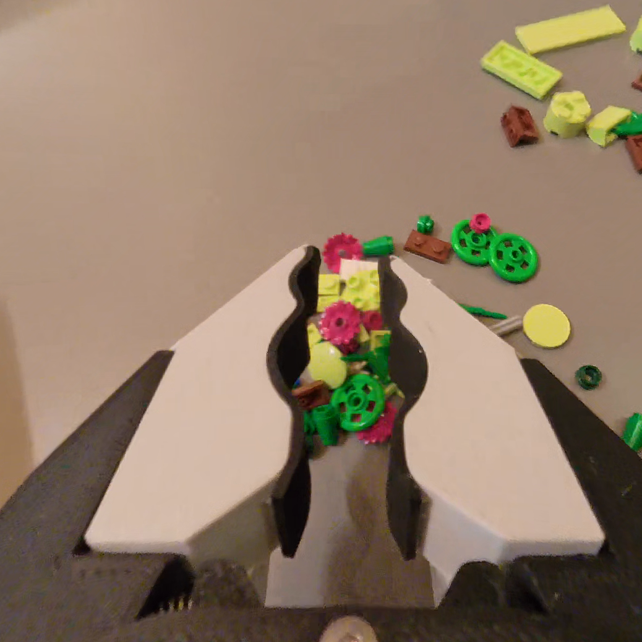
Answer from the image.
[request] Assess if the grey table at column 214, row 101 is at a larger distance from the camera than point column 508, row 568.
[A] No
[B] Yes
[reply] [B]
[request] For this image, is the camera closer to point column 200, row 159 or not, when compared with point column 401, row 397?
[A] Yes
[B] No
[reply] [B]
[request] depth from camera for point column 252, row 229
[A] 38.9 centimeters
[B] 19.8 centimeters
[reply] [B]
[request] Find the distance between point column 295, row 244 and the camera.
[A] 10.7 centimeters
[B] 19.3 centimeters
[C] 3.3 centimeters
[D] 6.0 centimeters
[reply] [B]
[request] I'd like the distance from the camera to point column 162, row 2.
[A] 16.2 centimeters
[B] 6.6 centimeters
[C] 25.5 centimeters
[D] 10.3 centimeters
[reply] [C]
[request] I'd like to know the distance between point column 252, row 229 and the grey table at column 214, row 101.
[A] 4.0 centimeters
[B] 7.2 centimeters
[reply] [B]
